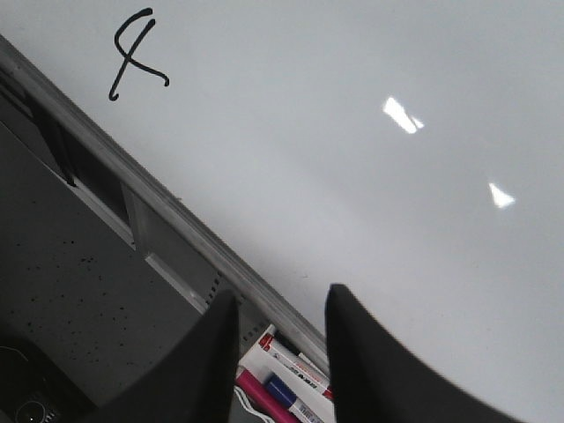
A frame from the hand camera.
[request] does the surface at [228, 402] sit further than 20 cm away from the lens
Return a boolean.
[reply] False
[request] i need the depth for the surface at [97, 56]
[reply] About 30.7 cm.
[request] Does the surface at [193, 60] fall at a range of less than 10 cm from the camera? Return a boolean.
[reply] False
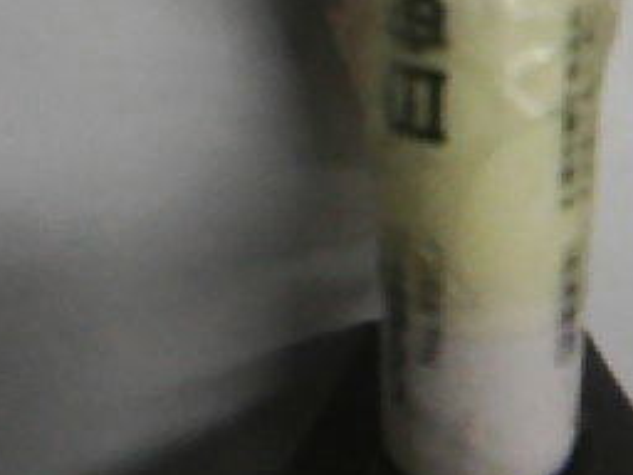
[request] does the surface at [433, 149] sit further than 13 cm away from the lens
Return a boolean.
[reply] False
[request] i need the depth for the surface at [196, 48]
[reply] About 9.8 cm.
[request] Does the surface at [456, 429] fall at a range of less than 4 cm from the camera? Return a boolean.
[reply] False
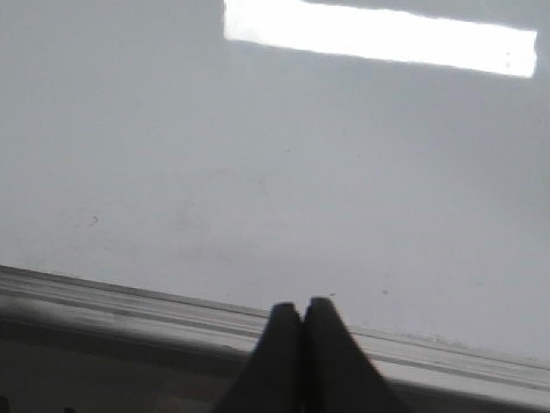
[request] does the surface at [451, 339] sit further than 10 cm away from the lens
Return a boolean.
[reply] True
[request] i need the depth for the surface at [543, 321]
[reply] About 22.8 cm.
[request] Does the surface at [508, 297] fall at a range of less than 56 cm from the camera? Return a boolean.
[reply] True
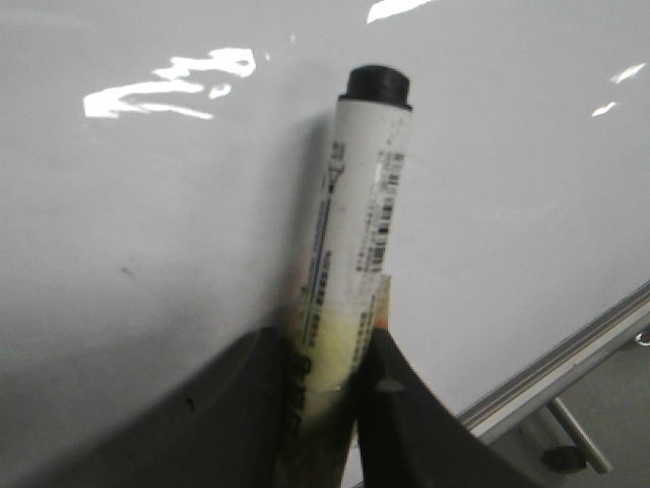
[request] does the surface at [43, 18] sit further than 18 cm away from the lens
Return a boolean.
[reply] False
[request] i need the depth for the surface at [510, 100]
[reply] About 14.9 cm.
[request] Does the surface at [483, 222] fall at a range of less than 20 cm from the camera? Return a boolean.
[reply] True
